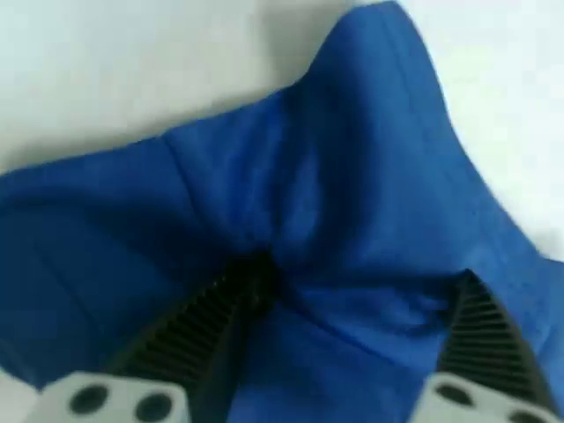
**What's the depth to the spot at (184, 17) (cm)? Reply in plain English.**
The range from the camera to the spot at (184, 17) is 11.7 cm.

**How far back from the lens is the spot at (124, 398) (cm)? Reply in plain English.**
The spot at (124, 398) lies at roughly 7.1 cm from the camera.

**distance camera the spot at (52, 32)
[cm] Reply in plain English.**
The camera is separated from the spot at (52, 32) by 11.2 cm.

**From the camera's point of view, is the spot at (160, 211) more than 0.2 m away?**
No

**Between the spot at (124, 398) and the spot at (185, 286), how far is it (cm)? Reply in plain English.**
As the crow flies, the spot at (185, 286) to the spot at (124, 398) is 5.4 cm.

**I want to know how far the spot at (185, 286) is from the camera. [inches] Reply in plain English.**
The range from the camera to the spot at (185, 286) is 4.9 in.

